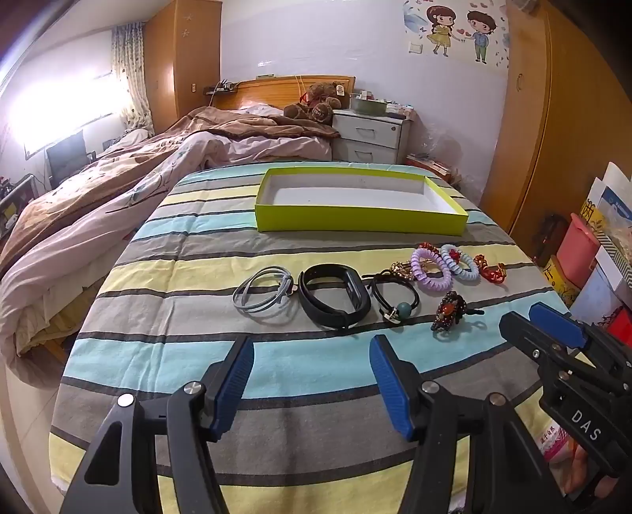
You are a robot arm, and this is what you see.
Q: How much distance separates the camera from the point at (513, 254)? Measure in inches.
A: 10.8 inches
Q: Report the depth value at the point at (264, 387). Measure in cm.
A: 14.4 centimeters
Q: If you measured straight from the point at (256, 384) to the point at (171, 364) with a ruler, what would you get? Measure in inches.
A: 2.6 inches
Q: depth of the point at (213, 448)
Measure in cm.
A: 10.9 centimeters
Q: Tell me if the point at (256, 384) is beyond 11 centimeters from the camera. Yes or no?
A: yes
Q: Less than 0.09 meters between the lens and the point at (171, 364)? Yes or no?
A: no
